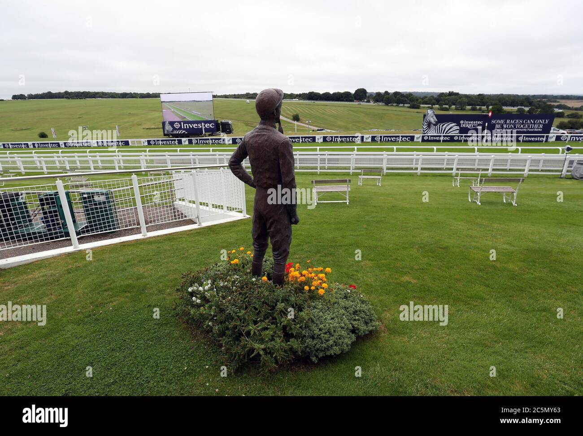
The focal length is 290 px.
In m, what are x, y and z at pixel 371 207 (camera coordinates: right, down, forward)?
(2.77, -0.35, 10.02)

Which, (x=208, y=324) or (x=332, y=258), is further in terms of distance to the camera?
(x=332, y=258)

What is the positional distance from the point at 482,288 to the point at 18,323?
746 cm

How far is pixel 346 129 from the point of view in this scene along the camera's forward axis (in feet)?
209

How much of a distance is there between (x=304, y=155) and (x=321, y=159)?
42.2 inches

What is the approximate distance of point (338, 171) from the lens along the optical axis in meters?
17.4

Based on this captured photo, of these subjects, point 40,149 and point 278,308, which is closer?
point 278,308

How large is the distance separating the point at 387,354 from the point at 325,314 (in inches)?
35.6

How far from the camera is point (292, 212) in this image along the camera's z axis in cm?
389

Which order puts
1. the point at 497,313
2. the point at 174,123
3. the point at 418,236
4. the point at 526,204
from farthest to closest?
the point at 174,123 → the point at 526,204 → the point at 418,236 → the point at 497,313

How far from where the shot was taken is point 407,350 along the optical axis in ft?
12.3

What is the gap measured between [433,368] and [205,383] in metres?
2.67

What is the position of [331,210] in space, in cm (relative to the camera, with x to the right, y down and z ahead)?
(133, -25, 977)

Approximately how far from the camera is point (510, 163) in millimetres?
15727

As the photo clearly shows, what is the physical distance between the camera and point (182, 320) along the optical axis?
14.2ft

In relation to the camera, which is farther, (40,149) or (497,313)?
(40,149)

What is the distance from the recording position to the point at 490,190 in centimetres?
970

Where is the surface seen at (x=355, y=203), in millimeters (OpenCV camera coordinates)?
(2318, -512, 10570)

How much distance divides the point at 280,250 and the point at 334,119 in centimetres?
7291

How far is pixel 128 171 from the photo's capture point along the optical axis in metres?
6.72

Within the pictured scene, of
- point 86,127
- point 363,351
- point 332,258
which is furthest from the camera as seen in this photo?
point 86,127

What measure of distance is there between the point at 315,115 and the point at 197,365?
76.0 m

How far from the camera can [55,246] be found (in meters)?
6.86
